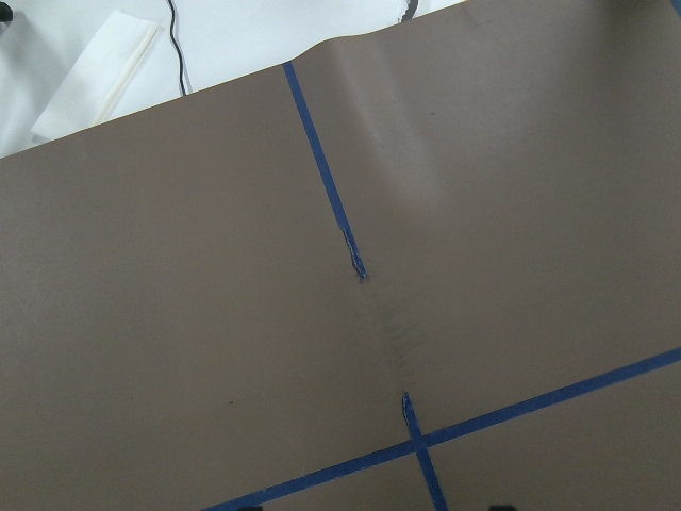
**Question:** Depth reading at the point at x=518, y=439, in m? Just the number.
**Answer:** 0.403

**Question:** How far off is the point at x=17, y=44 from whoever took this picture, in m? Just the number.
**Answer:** 0.699

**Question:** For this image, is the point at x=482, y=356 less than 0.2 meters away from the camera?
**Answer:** Nope

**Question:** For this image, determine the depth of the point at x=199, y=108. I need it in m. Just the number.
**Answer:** 0.528

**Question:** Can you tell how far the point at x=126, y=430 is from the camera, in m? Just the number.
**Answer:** 0.439

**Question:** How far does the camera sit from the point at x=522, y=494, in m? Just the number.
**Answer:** 0.391

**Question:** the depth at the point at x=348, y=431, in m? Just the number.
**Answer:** 0.419

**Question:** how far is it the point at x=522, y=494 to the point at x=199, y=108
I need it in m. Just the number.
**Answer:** 0.476

